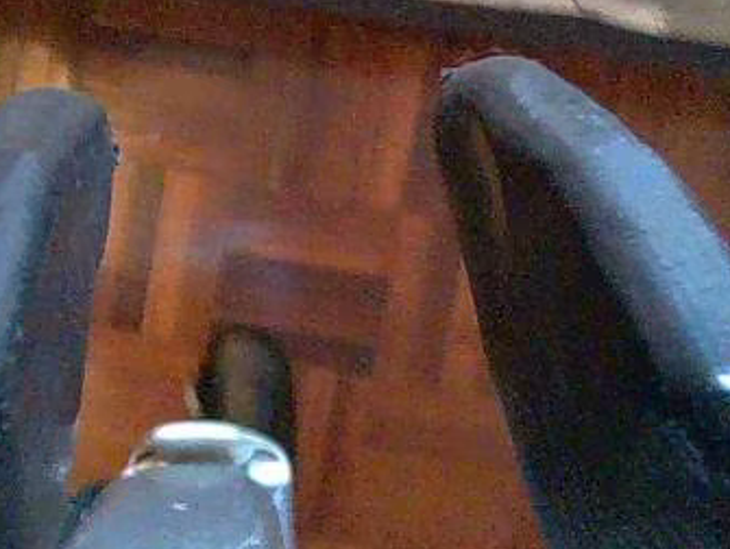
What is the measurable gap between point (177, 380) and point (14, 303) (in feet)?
2.077

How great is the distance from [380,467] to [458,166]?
0.624 metres

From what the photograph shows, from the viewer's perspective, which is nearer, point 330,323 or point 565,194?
point 565,194

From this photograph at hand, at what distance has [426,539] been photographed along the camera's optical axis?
0.710m

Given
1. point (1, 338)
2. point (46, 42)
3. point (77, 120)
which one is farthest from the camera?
point (46, 42)

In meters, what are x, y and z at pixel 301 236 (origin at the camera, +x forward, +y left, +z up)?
(0.672, 0.051, 0.030)

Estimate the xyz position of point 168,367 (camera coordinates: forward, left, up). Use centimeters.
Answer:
(67.3, 15.4, -7.2)

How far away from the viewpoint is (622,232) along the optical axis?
0.066m

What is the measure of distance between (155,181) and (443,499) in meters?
0.333

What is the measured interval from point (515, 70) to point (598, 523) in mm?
43

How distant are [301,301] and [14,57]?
0.965 feet

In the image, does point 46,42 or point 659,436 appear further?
point 46,42

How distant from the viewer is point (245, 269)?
0.671 m

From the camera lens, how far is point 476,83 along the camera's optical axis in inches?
3.56

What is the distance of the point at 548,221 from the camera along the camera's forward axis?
0.245 feet

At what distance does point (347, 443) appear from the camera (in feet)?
2.284

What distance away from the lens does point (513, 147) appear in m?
0.080

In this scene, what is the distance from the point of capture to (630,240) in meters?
0.066

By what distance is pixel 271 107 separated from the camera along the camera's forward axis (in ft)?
2.157

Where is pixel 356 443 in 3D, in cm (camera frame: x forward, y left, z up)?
(69.7, 1.0, -13.0)

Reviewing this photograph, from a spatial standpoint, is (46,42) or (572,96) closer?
(572,96)

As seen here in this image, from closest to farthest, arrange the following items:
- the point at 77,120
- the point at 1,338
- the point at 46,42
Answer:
the point at 1,338 < the point at 77,120 < the point at 46,42

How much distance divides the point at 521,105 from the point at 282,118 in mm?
592
